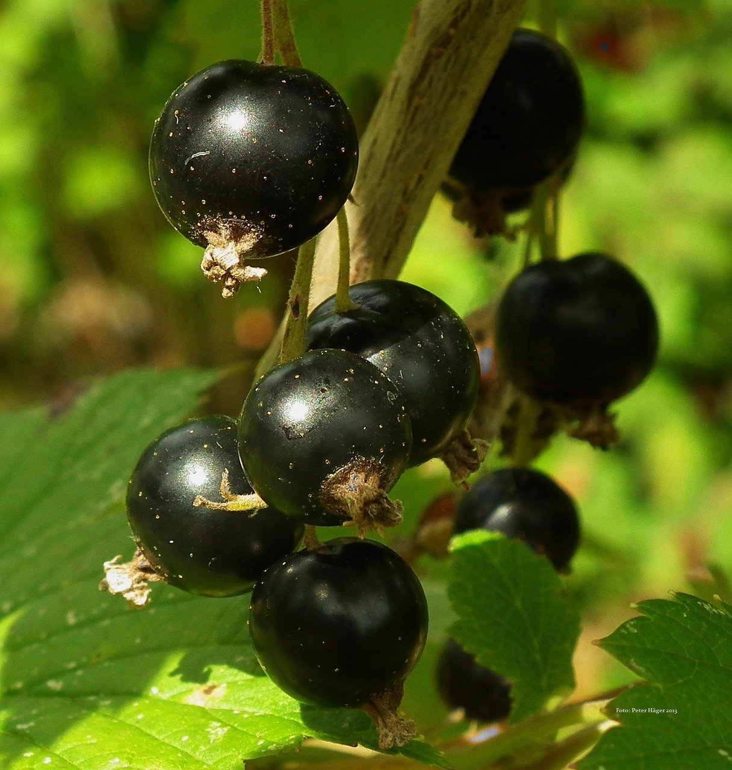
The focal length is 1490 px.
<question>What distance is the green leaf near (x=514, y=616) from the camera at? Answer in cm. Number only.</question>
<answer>11.2</answer>
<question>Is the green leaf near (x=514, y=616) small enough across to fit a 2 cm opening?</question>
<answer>yes</answer>
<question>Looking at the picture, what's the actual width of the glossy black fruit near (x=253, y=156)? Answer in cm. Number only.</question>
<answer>1.2</answer>
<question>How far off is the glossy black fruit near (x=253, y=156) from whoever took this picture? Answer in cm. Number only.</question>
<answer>8.3</answer>
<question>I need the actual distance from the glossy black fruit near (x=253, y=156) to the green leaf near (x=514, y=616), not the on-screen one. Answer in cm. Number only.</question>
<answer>4.5</answer>
